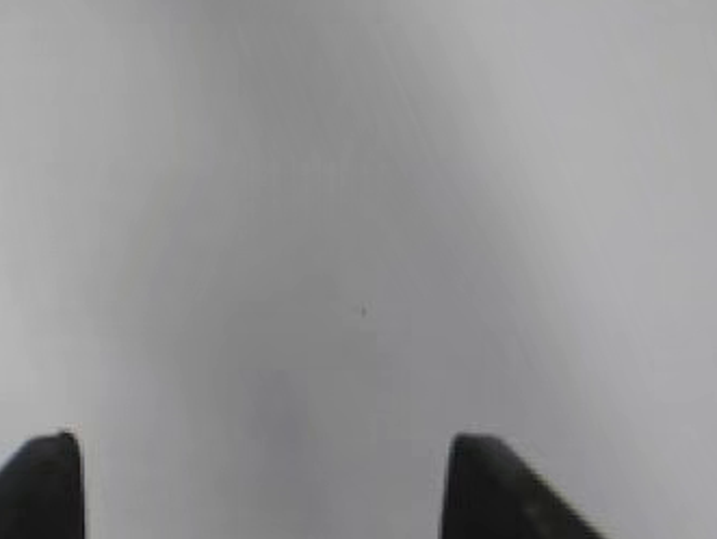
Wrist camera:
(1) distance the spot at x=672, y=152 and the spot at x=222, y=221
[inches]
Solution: 5.2 inches
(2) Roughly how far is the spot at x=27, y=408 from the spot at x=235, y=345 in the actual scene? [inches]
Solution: 2.4 inches
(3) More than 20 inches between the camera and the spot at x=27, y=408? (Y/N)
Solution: N
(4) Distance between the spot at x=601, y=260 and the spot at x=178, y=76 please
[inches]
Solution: 5.2 inches
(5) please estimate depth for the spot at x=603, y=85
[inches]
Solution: 12.4 inches
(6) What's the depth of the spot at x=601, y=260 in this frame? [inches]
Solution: 12.5 inches
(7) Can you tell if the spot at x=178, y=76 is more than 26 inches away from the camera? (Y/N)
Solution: N
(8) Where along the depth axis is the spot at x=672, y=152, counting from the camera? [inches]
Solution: 12.6 inches
